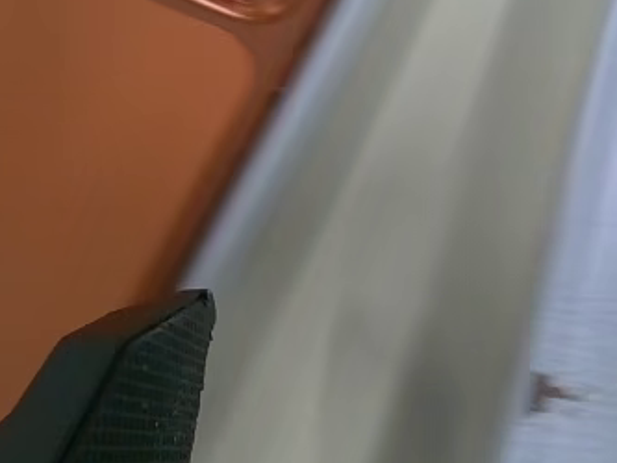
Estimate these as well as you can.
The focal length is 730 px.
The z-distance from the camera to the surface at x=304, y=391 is 5.8 inches.
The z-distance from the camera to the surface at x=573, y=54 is 6.8 inches.
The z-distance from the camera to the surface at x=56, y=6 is 6.1 inches.
